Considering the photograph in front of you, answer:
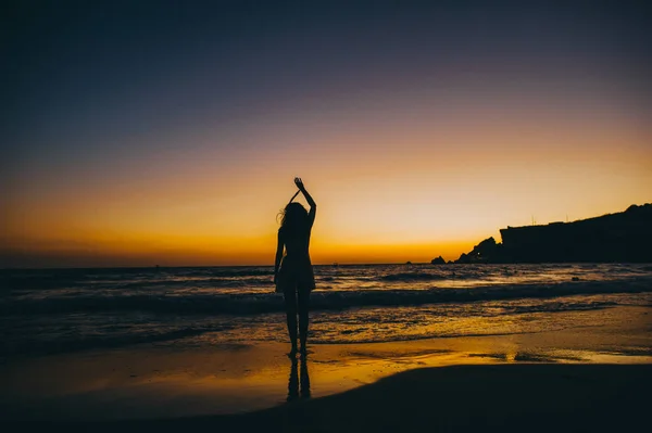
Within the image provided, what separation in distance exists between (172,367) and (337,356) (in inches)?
93.8

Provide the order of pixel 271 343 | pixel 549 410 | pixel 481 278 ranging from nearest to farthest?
1. pixel 549 410
2. pixel 271 343
3. pixel 481 278

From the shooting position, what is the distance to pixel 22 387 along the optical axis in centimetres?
470

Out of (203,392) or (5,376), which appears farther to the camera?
(5,376)

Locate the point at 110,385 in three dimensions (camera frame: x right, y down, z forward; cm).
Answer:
(-250, 196, 469)

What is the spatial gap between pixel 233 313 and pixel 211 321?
2279 millimetres

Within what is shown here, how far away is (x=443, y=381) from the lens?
4387mm

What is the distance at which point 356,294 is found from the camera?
17.1 meters

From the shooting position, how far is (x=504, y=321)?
10094 mm

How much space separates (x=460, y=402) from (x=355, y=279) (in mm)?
31049

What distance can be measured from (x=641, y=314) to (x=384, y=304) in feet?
25.9

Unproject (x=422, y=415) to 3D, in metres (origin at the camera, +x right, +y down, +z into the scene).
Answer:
(0.80, 1.65, 3.35)

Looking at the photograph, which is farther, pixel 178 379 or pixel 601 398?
pixel 178 379

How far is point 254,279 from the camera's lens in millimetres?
34594

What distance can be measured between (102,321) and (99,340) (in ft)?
10.7

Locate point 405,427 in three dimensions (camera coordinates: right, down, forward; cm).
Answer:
(61, 161, 308)

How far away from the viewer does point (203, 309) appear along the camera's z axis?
46.9 ft

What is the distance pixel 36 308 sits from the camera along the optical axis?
543 inches

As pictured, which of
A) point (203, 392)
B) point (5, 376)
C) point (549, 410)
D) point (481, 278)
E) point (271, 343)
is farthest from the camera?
point (481, 278)

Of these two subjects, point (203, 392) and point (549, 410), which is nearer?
point (549, 410)

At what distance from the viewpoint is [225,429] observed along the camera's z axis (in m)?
3.19

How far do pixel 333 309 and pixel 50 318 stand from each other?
27.6ft

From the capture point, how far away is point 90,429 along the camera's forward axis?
327 cm
